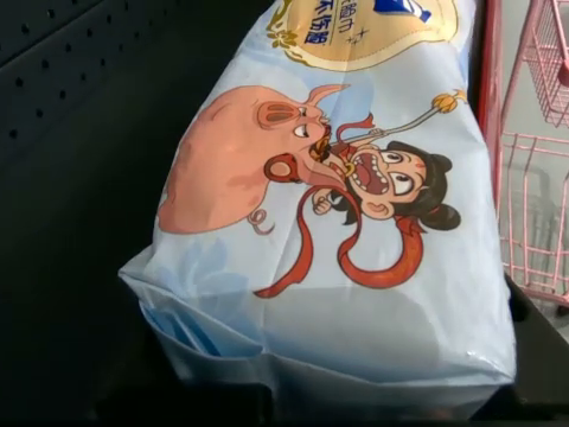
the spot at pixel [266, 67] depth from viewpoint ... 99 millimetres
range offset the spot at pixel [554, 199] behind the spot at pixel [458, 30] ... 1055 millimetres
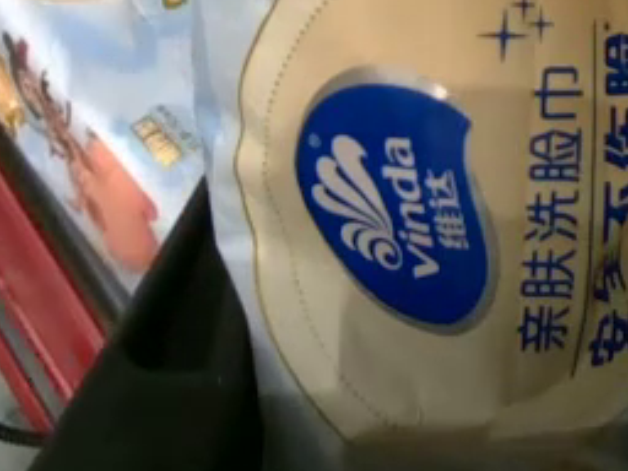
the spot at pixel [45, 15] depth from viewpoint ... 234 millimetres
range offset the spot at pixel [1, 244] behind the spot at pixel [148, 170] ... 116 millimetres
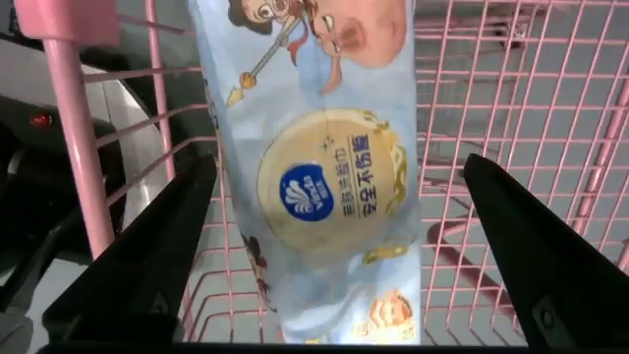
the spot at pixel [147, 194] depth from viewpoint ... 616 millimetres
